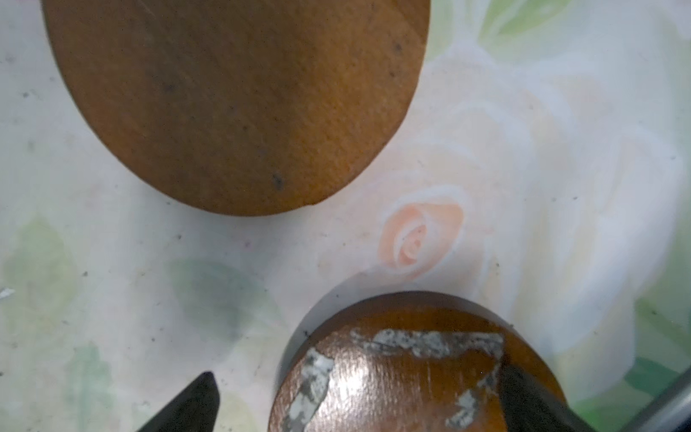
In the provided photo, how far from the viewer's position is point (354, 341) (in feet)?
0.304

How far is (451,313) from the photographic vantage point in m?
0.091

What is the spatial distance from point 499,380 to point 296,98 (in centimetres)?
10.5

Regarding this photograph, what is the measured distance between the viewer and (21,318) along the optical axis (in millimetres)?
116

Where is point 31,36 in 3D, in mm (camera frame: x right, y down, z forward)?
(-101, -54, 98)

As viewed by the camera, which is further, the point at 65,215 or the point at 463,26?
the point at 65,215

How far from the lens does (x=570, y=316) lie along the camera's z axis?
0.098 meters

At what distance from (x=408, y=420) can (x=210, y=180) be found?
3.78 inches

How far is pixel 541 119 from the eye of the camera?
88 millimetres

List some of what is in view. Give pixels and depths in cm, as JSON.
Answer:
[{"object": "amber discs", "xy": [232, 75], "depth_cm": 8.6}]

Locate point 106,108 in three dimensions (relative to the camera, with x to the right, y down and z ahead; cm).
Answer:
(-7.2, -3.0, 9.0)

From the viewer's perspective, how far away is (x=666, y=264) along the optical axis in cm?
9.2

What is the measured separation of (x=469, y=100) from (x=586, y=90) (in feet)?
0.115

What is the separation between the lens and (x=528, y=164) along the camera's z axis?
91 mm

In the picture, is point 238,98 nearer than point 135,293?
Yes

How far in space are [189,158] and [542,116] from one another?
0.111 m

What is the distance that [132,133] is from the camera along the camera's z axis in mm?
91
